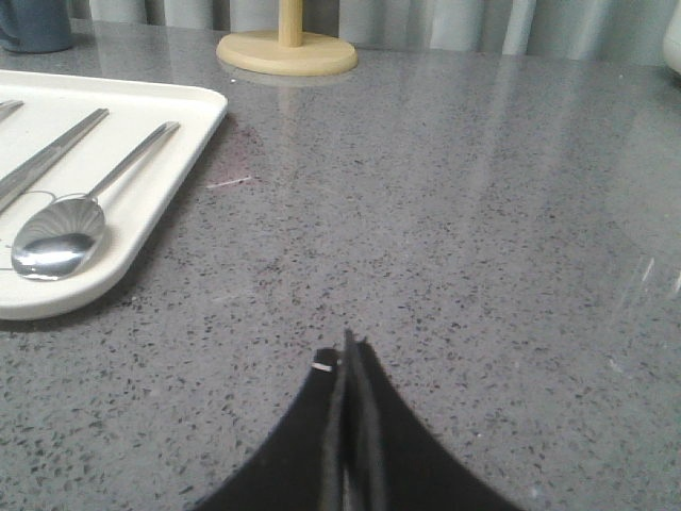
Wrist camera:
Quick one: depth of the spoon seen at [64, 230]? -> The spoon seen at [64, 230] sits about 23.6 centimeters away.
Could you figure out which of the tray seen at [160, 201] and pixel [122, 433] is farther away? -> Looks like the tray seen at [160, 201].
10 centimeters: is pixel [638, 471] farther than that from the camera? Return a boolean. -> True
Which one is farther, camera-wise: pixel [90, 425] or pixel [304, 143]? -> Pixel [304, 143] is farther.
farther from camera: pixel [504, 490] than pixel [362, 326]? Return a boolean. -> False
